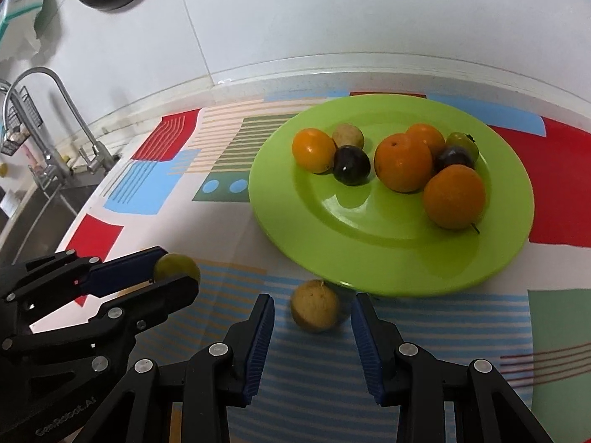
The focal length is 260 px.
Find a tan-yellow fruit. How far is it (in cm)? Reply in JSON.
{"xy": [315, 305], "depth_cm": 11.8}
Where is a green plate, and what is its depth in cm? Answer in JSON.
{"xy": [350, 253], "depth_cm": 14.2}
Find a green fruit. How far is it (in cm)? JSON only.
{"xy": [178, 265], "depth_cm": 12.7}
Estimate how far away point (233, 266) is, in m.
0.165
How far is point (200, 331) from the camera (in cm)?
14.0
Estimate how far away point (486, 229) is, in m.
0.133
